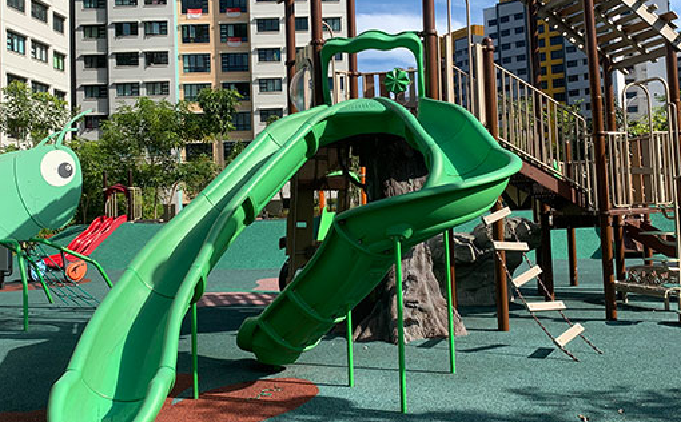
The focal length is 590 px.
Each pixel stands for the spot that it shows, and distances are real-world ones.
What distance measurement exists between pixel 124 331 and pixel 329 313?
205cm

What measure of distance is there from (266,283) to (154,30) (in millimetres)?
40129

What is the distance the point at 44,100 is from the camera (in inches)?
1297

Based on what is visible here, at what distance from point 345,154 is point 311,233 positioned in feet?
4.37

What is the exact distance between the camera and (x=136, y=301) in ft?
17.5

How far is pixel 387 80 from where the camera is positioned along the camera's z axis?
818 cm

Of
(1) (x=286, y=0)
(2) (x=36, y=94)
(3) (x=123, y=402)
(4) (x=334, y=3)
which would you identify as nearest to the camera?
(3) (x=123, y=402)

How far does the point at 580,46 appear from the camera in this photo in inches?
481

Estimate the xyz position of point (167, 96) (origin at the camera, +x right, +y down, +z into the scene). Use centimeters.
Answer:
(-1496, -988, 4999)

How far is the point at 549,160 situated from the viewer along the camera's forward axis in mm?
9697

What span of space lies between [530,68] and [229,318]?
25.6 ft

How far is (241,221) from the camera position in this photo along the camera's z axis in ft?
19.1

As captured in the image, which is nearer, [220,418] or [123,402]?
[123,402]

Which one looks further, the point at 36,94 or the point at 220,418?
the point at 36,94

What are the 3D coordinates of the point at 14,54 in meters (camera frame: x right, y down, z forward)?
(-21.90, -10.52, 38.44)

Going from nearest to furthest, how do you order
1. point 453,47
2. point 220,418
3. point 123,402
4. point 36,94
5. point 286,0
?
point 123,402
point 220,418
point 453,47
point 286,0
point 36,94

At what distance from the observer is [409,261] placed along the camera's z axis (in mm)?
8755

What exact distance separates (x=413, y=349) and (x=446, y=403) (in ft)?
7.66

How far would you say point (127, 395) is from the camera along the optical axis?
464 cm

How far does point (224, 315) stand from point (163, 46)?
43.9m

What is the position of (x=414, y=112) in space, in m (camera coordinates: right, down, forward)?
(1.02, -1.36, 8.10)

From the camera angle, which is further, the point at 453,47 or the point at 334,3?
the point at 334,3

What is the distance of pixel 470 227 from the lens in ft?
79.9
